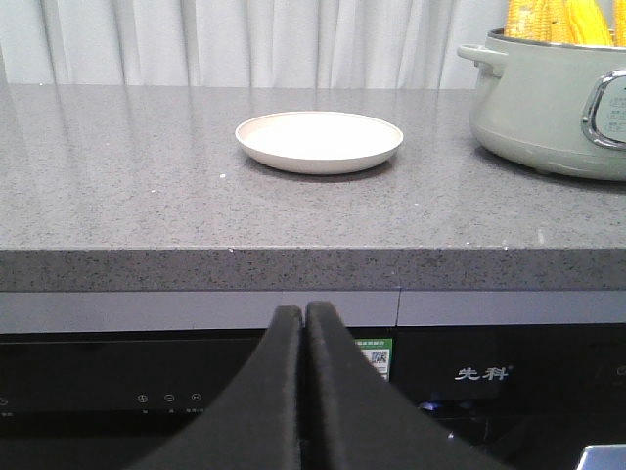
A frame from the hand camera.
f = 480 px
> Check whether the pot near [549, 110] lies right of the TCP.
Yes
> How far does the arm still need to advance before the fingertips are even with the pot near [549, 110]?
37.5 cm
